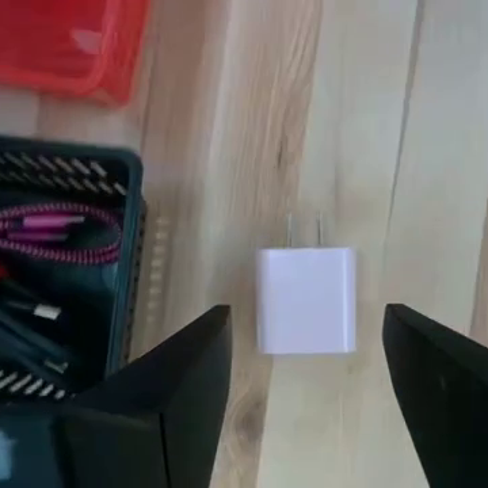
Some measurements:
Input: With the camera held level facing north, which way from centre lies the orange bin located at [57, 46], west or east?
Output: west
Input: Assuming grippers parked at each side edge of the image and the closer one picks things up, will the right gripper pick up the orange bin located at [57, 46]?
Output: no
